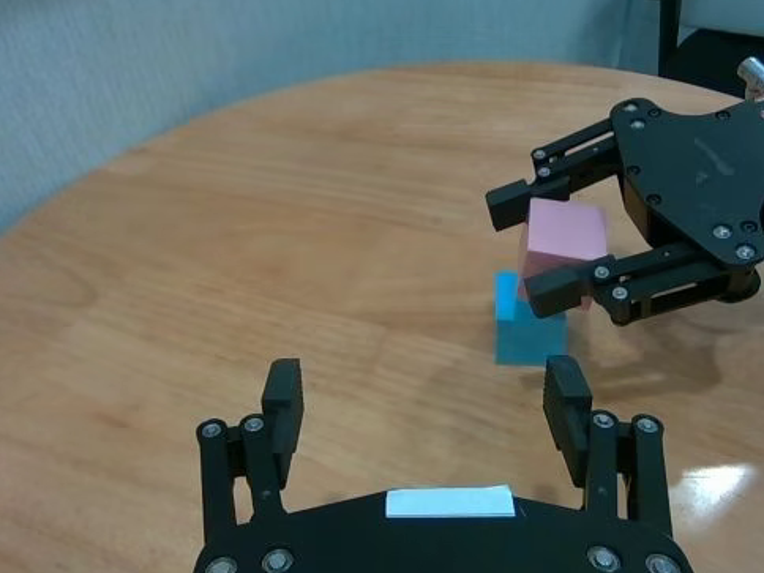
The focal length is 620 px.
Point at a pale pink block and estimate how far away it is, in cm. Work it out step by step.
Position in the image: (565, 231)
Opposite edges: (523, 239), (605, 239)
Apparent size = 605 - 523 = 82 px
True size ≈ 3.1 cm
Distance from the camera = focal length · true size / apparent size = 620 · 3.1 / 82 = 23.4 cm
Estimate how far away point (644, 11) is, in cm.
129.2
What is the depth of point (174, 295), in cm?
34.2
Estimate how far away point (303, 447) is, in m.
0.260
